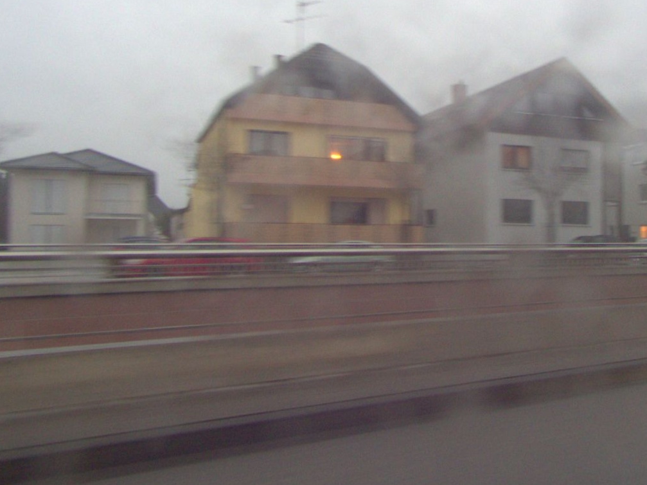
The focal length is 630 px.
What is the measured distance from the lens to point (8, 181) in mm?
44171

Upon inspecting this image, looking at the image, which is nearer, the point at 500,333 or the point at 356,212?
the point at 500,333

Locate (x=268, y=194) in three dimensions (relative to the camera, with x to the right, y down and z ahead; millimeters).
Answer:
(-2403, -2054, 28495)

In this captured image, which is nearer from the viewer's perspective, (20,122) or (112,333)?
(112,333)

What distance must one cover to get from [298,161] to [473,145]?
10.5m

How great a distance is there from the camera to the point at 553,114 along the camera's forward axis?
32.8 m

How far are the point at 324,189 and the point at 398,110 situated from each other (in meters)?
5.12

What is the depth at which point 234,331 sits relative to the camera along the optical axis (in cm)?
1385

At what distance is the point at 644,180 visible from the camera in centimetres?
4464

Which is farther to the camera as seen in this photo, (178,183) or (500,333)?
(178,183)

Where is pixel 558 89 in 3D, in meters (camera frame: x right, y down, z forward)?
(12.65, -7.91, 33.03)

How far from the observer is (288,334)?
569 inches

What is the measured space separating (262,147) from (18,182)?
23731 mm

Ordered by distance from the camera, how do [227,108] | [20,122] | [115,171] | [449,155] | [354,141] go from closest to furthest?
[20,122] < [227,108] < [354,141] < [449,155] < [115,171]

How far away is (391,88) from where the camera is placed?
2938 cm

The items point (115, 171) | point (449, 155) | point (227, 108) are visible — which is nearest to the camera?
point (227, 108)

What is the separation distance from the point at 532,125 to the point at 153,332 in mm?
25360

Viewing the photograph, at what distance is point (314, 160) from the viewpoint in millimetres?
27575

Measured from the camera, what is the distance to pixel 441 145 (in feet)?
119

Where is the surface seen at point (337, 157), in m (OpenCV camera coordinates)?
(0.66, -3.65, 27.94)

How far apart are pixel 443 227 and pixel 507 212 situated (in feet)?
14.9

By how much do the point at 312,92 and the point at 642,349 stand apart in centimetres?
2355

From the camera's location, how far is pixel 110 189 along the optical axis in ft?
156
